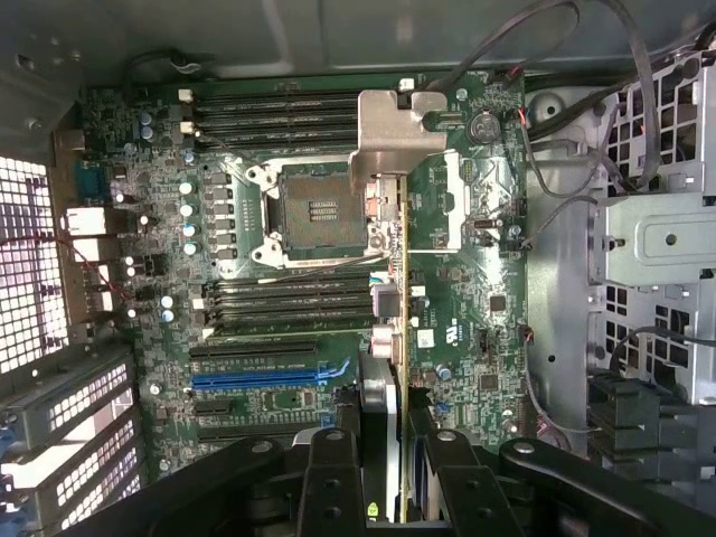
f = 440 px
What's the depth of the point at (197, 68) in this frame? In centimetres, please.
approx. 28 centimetres
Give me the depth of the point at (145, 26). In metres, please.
approx. 0.22 metres
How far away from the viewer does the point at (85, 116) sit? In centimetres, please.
approx. 29 centimetres
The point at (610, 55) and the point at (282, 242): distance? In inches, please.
approx. 10 inches
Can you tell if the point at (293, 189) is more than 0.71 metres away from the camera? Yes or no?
no
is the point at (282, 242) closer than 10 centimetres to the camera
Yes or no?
no
